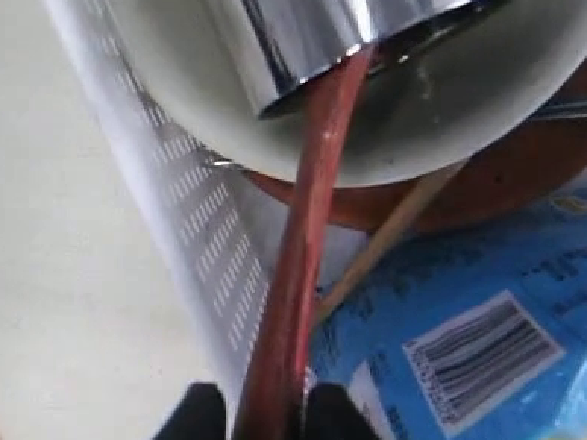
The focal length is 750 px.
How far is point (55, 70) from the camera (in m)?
0.25
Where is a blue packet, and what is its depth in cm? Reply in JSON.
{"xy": [569, 319], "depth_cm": 14.8}
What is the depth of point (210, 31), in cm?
19.3
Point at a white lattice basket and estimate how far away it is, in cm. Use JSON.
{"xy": [214, 228], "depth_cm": 21.8}
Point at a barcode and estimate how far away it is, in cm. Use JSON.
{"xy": [470, 363], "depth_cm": 15.9}
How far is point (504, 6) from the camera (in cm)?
17.3
